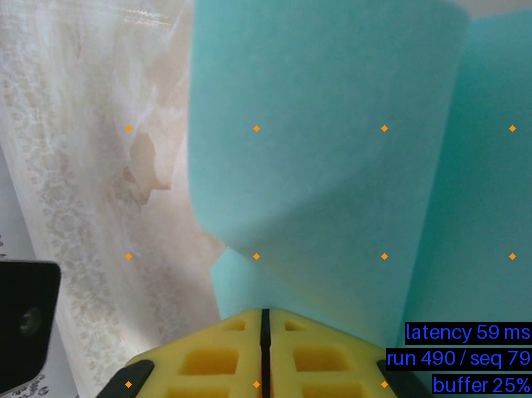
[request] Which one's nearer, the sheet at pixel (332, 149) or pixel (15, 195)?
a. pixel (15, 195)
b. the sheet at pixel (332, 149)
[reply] b
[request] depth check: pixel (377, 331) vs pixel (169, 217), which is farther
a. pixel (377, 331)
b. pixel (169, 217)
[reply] b
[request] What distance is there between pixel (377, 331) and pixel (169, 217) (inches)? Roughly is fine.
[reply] 4 inches.
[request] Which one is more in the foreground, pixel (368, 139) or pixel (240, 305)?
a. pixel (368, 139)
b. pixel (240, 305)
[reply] a
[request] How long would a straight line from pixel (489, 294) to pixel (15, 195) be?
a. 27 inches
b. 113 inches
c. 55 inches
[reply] a
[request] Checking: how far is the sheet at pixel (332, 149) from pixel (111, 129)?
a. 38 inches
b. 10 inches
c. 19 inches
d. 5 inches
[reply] d
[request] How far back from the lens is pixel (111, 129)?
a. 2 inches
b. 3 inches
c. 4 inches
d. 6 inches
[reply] d
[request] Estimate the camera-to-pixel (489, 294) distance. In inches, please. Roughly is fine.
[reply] 2 inches.
